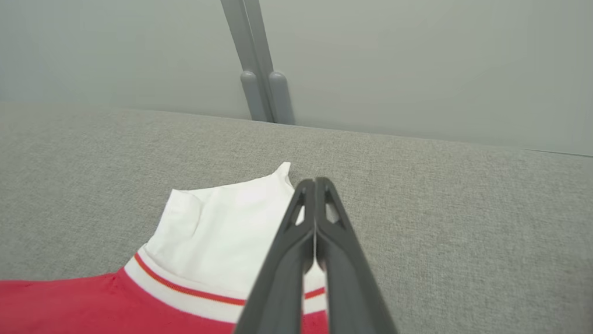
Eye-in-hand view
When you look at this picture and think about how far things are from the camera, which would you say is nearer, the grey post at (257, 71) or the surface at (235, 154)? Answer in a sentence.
When the grey post at (257, 71) and the surface at (235, 154) are compared by distance to the camera, the closer is the surface at (235, 154).
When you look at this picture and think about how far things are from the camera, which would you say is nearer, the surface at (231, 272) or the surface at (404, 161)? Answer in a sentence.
When the surface at (231, 272) and the surface at (404, 161) are compared by distance to the camera, the closer is the surface at (231, 272).
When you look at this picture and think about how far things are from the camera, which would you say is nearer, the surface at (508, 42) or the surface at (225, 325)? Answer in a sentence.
When the surface at (508, 42) and the surface at (225, 325) are compared by distance to the camera, the closer is the surface at (225, 325).
